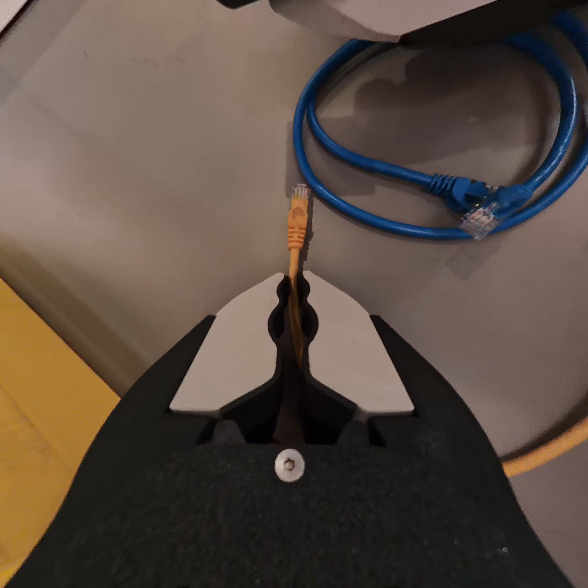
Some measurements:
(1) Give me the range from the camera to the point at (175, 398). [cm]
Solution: 6.5 cm
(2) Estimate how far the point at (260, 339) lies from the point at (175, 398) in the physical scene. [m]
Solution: 0.030 m
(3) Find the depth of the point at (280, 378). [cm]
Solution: 7.3 cm
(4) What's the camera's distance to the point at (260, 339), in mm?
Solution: 84 mm
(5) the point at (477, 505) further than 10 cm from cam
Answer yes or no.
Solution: no
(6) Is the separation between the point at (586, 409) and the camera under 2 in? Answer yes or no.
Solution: no
